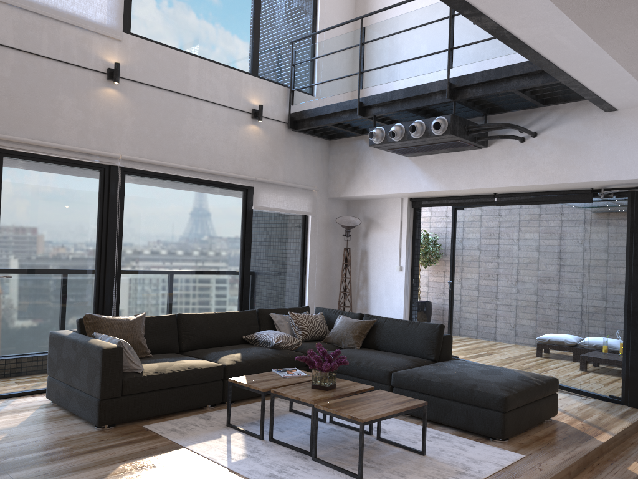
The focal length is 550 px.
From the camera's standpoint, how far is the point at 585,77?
13.3 ft

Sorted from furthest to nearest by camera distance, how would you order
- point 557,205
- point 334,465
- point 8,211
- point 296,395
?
point 557,205 → point 8,211 → point 296,395 → point 334,465

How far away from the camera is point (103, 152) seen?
5.02m

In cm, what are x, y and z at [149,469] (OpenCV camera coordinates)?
(-99, 129, 321)

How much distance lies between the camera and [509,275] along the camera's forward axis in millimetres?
6490

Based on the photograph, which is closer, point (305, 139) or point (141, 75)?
point (141, 75)

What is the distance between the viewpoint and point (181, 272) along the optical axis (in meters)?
5.78

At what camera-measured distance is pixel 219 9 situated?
603cm

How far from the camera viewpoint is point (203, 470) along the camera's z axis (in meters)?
3.23

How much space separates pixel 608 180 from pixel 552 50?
5.91 feet

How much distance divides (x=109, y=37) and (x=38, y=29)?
63 cm

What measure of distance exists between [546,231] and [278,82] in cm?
353

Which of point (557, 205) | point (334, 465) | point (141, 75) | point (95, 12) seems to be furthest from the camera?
point (557, 205)

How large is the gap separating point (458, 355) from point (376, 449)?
3774mm

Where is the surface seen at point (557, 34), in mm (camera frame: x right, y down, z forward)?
(1430, -1279, 3315)

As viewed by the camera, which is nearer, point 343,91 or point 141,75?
point 141,75

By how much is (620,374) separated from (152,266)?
15.3ft

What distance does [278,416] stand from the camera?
434 centimetres

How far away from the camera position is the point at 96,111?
16.4 feet

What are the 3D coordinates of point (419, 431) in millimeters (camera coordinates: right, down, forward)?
(748, 1367, 4110)

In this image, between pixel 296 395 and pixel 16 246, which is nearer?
pixel 296 395

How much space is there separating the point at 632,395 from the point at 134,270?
15.9ft

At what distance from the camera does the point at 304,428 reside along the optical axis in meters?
4.09
